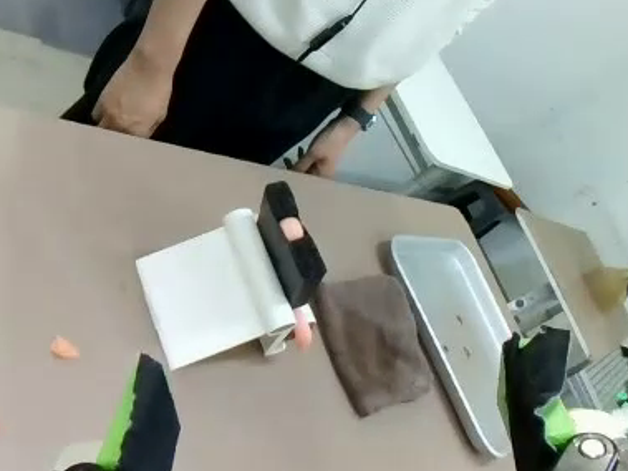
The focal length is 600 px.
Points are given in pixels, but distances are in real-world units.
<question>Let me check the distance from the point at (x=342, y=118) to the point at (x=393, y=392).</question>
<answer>~46.7 cm.</answer>
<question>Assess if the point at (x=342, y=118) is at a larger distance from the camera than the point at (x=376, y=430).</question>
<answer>Yes.</answer>
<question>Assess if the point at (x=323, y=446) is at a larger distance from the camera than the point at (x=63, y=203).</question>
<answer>Yes.</answer>
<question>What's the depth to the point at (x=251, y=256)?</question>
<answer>~49.7 cm.</answer>
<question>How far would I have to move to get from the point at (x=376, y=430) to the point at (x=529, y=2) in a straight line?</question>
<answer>~294.9 cm.</answer>
